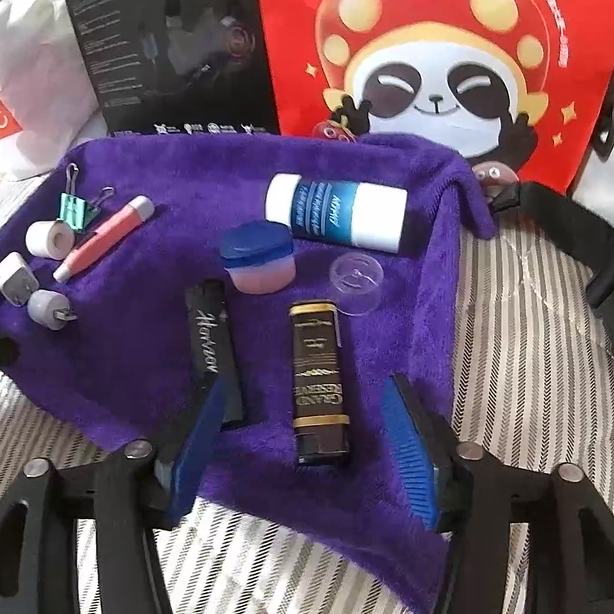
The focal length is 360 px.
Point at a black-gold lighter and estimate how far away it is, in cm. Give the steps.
Position in the image: (320, 379)
Edge pixels: (293, 384), (342, 382)
Apparent size = sqrt((342 - 293)**2 + (384 - 382)**2) = 49 px
Real size ~ 2.1 cm
Depth = focal length * real size / apparent size = 360 * 2.1 / 49 = 15.4 cm
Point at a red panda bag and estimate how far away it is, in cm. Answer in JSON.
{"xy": [443, 28], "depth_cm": 15.3}
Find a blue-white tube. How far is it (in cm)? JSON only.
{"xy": [337, 210], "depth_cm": 18.3}
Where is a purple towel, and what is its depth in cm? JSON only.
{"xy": [158, 335], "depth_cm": 18.0}
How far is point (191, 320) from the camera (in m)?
0.17
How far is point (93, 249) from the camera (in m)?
0.21
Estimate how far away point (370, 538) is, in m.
0.11
